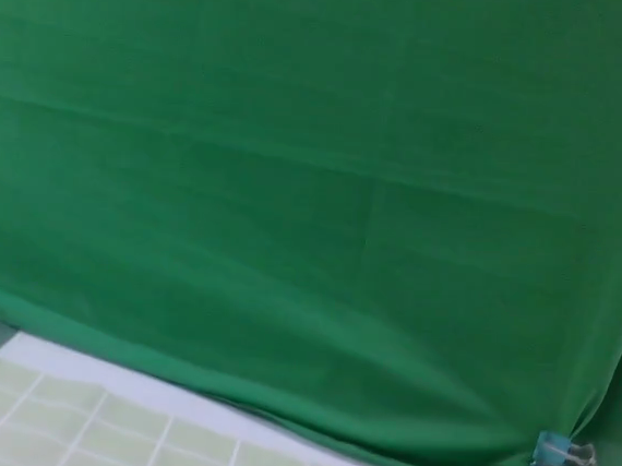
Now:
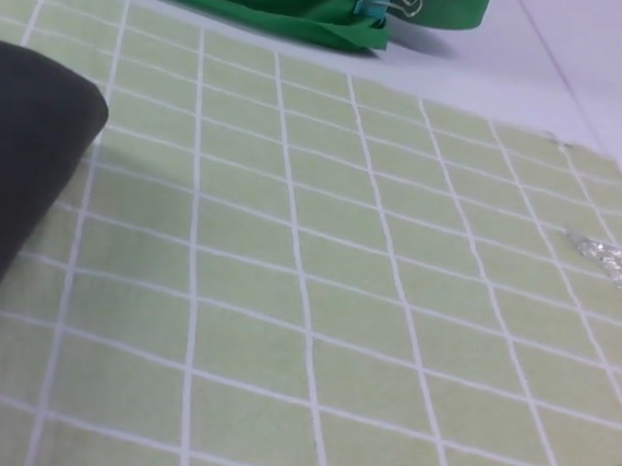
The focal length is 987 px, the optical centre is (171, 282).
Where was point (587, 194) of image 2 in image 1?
out of view
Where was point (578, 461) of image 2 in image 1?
out of view
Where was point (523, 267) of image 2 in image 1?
out of view
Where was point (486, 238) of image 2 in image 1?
out of view
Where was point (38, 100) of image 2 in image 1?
out of view
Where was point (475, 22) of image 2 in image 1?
out of view
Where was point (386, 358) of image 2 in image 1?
out of view
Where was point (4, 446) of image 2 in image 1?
out of view
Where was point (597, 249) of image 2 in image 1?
out of view
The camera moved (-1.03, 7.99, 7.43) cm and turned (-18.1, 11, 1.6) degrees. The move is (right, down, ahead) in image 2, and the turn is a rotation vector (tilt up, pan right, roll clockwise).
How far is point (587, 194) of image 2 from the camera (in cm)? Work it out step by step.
Same point in image 1: out of view, so can't triangulate
Estimated depth: about 60.5 cm
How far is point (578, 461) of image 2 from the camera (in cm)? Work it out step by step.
Same point in image 1: out of view, so can't triangulate
Estimated depth: about 39.1 cm
